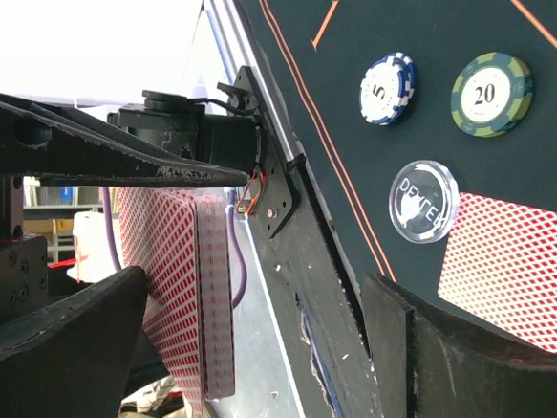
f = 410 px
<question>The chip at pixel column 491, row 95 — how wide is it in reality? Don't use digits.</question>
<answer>Four centimetres.</answer>
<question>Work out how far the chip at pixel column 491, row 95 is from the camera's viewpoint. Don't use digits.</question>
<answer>Twenty centimetres.</answer>
